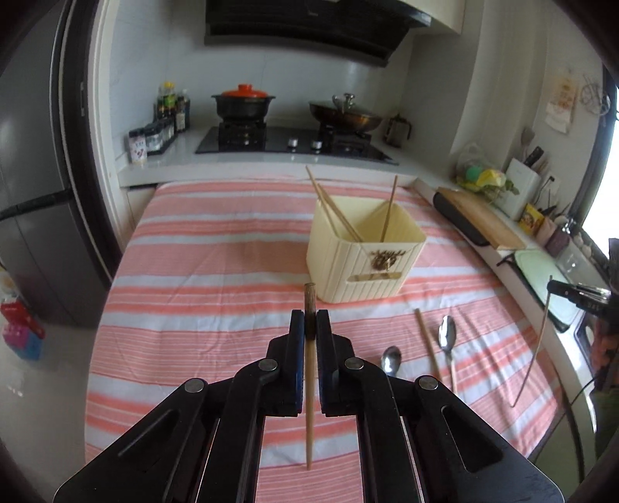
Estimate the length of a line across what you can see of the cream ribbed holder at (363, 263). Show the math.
Real span ≈ 18.4 cm
Opposite edges: (309, 237), (425, 243)
Apparent span = √((425 − 309)² + (243 − 237)²) = 116 px
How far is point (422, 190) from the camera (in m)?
0.780
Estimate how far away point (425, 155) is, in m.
1.006
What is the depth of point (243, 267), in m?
0.406
